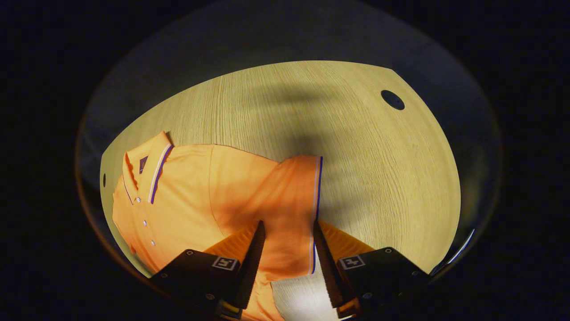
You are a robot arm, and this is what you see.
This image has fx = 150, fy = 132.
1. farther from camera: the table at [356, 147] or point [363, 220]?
The table at [356, 147].
